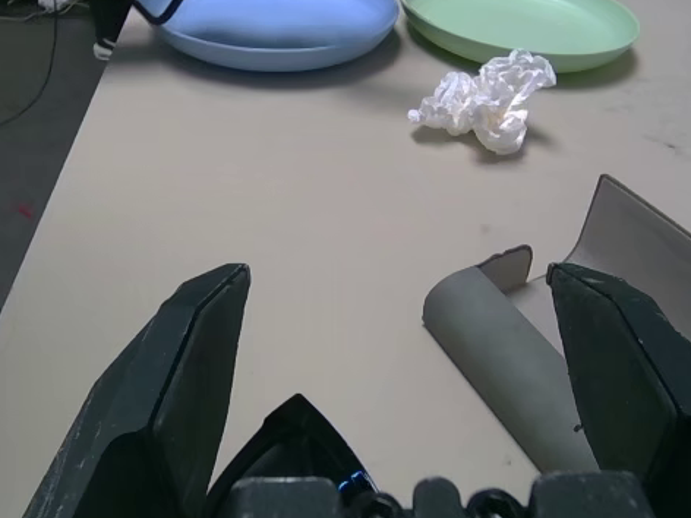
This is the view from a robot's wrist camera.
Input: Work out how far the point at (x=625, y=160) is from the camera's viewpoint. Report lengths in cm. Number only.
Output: 34.3
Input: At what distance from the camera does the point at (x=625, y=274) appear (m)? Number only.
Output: 0.242
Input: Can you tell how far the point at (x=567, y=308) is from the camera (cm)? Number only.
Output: 11.4
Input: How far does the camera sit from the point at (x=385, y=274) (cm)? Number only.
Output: 25.4
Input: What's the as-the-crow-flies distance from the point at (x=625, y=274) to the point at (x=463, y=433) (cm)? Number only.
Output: 10.2
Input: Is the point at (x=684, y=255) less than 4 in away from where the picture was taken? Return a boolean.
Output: False
